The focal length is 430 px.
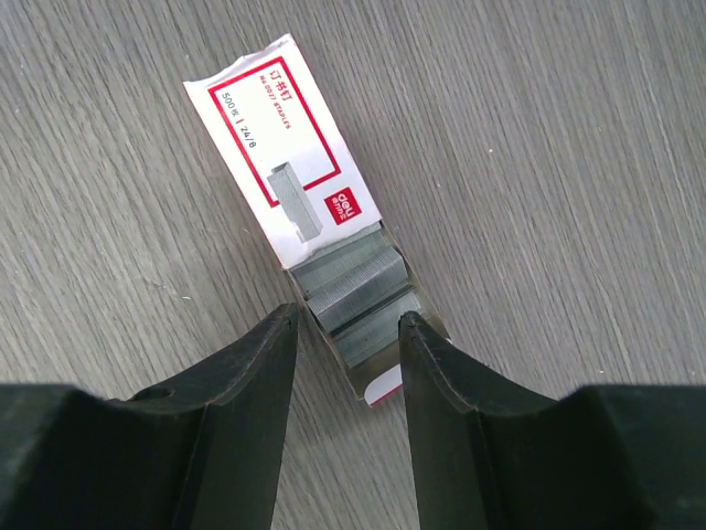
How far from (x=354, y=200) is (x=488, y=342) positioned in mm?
80

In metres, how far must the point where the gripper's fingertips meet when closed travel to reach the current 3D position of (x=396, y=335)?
0.02

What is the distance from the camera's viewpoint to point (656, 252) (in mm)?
187

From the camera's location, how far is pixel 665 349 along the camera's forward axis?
0.19 metres

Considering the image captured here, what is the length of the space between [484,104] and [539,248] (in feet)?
0.20

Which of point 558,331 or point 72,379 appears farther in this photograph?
point 558,331

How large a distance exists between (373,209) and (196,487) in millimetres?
106

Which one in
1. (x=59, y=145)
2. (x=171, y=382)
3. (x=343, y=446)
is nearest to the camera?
(x=171, y=382)

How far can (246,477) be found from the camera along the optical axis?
8.1 cm

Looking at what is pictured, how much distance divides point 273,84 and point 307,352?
3.66 inches

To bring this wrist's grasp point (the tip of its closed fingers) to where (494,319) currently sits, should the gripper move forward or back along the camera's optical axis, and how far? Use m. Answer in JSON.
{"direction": "forward", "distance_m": 0.024}

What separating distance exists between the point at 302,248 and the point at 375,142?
0.162ft

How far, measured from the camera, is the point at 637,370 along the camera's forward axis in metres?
0.19

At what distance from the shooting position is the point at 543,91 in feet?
0.56

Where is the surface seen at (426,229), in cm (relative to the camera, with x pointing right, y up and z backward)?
(2.7, 1.4, -16.5)

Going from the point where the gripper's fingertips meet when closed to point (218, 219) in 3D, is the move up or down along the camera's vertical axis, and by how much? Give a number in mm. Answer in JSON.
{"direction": "up", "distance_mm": 34}

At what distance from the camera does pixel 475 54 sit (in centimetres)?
16.5

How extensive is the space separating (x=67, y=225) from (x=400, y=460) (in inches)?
5.75

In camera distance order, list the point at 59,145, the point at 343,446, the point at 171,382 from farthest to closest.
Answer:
the point at 343,446
the point at 59,145
the point at 171,382

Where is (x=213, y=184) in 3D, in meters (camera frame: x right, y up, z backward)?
(-0.049, 0.027, -0.149)

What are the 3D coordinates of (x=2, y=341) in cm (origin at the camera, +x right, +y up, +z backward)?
(-11.4, -2.5, -13.8)

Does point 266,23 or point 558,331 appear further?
point 558,331

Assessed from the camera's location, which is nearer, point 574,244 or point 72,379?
point 72,379

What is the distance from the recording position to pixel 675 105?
18.5 cm

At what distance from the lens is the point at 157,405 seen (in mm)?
64

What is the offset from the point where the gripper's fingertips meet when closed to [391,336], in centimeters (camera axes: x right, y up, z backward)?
(1.6, -0.8, -0.7)

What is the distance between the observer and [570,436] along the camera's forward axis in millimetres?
39
